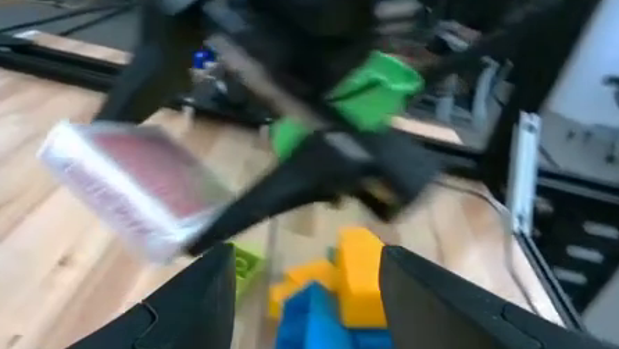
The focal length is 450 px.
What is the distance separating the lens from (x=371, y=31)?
0.659ft

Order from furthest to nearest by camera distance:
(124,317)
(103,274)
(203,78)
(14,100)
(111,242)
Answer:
(203,78)
(14,100)
(111,242)
(103,274)
(124,317)

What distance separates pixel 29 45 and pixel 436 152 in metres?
0.625

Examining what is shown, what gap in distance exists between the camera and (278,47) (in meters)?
0.202

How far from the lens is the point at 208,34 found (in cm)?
22.0

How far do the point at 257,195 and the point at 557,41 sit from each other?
0.508 meters

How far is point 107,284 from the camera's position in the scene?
1.047ft

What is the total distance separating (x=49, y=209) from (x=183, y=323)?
0.373m

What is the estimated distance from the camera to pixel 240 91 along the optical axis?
616 millimetres

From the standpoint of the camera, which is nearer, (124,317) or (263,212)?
(124,317)

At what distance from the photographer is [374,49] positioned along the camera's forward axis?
221 millimetres

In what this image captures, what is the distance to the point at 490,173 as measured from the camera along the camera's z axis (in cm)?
62.9

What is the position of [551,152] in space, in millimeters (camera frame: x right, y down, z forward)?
(1659, -150, 3235)

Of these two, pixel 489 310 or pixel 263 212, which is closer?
pixel 489 310

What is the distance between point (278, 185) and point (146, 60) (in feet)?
0.279

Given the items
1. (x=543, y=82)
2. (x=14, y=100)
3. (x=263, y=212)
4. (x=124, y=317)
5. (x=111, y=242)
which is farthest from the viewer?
(x=543, y=82)

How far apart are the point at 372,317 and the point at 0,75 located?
595mm

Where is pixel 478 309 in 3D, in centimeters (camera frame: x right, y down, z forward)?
(2.7, 2.1, 7.3)

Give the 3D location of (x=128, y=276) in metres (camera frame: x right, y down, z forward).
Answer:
(-0.139, 0.078, 0.331)

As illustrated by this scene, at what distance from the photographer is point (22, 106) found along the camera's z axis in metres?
0.519

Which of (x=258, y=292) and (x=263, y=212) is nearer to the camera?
(x=263, y=212)

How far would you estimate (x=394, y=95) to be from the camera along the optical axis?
0.462m
